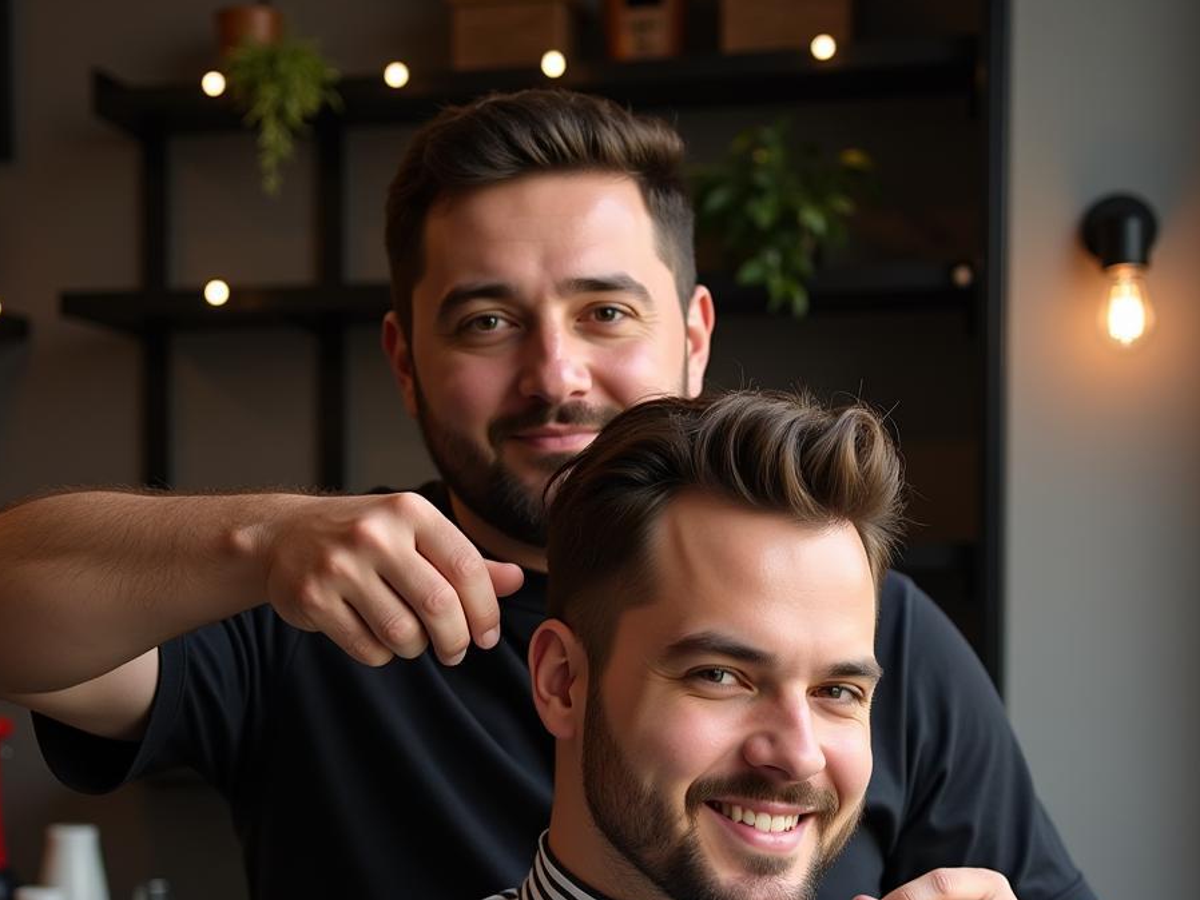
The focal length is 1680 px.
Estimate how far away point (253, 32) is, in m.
3.359
